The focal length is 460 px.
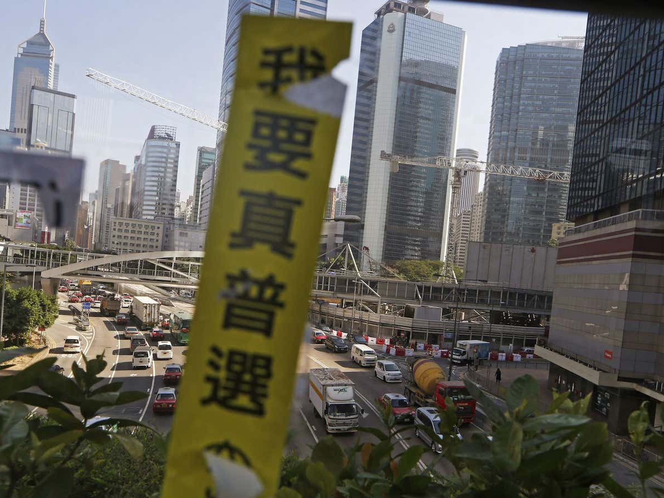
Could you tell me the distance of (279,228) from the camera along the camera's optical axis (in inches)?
29.1

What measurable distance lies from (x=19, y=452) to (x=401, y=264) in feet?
122

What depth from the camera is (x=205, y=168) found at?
2597 mm

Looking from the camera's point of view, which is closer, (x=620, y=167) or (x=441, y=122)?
(x=620, y=167)

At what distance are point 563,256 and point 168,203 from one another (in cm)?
1586

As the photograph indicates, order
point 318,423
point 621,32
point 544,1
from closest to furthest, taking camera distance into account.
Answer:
1. point 544,1
2. point 318,423
3. point 621,32

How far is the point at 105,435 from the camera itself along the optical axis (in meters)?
1.14

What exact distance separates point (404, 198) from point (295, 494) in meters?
37.7

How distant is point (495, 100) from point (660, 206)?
49.2 meters

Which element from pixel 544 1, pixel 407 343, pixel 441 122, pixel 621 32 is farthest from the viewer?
pixel 441 122

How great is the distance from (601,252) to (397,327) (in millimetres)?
10439

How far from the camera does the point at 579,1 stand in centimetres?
149

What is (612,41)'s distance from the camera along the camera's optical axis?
14.5 metres

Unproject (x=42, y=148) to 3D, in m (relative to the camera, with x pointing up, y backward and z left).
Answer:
(0.42, -1.89, 1.22)

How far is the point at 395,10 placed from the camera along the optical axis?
74.9 feet

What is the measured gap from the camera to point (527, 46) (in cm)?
5589

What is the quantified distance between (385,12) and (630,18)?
24.2m

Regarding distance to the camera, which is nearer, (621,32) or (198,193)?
(198,193)

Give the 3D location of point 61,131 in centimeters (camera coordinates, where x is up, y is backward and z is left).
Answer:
(56, -213, 129)

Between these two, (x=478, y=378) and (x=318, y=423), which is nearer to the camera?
(x=318, y=423)

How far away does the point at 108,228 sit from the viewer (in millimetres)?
3624

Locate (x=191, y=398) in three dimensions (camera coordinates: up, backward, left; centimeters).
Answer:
(-23, -71, 22)

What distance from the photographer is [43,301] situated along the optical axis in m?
14.0
